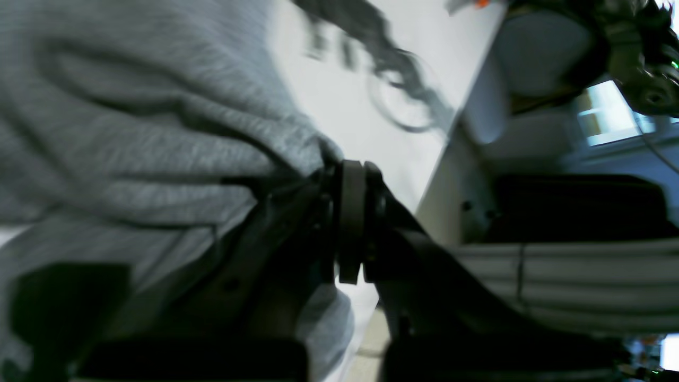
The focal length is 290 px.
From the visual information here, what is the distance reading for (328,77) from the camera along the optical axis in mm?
295

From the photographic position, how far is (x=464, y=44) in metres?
0.485

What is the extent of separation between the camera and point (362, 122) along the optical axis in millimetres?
322

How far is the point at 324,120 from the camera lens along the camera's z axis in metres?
0.288

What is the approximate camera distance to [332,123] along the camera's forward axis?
294 millimetres

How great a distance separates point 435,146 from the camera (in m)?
0.424

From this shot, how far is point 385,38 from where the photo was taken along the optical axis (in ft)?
1.182

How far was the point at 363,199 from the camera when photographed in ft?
0.326

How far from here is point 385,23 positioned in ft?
1.185
